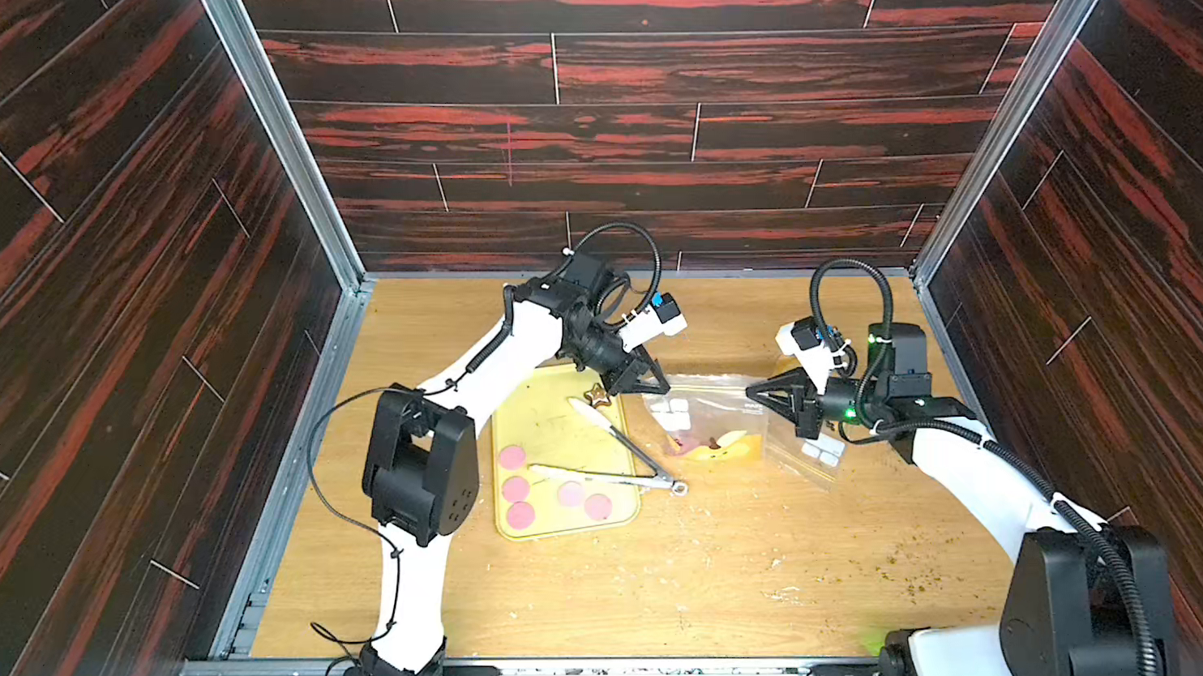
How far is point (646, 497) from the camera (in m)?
0.919
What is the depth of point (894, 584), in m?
0.844
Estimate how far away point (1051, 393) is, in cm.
88.9
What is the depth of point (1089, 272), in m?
0.819
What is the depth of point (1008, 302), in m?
0.985
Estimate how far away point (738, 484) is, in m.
0.928
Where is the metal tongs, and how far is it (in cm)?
(655, 478), 91.2 cm
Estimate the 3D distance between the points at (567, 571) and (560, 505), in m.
0.101
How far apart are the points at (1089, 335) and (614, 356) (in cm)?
66.4
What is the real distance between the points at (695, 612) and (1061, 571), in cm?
49.7
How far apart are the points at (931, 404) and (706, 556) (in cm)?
39.2
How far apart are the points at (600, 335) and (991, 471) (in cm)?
44.2
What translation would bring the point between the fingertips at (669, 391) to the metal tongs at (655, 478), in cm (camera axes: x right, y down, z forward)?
-1.5, 14.1, 6.4
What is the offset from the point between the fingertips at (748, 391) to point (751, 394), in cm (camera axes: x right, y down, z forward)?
0.3, 0.3, -0.5
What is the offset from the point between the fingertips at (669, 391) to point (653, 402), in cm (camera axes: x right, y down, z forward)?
-2.2, 1.7, 0.3
